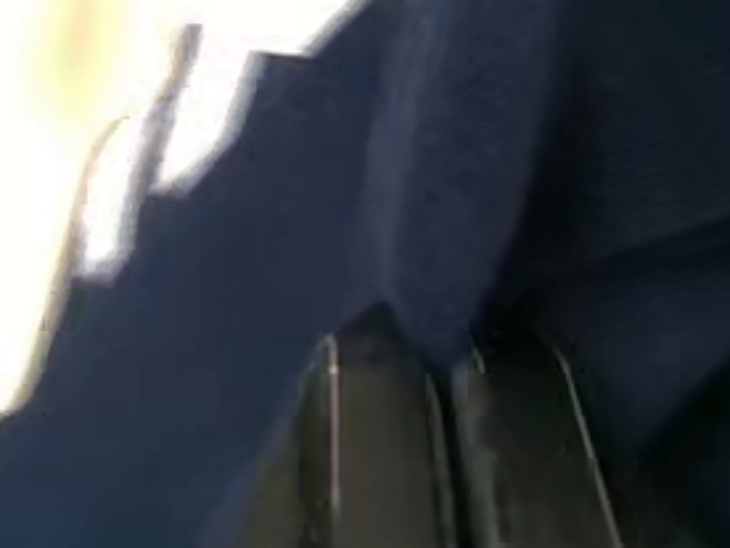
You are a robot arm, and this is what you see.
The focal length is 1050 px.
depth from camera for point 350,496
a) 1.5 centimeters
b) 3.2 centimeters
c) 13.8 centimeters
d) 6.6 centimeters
d
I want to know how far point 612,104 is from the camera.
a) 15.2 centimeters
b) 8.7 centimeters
b
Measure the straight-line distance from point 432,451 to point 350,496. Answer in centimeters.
0.7 centimeters
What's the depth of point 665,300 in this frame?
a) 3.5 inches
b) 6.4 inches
a
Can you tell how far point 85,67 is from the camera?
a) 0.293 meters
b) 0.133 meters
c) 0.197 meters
a
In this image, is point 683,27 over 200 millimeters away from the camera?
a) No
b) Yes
a
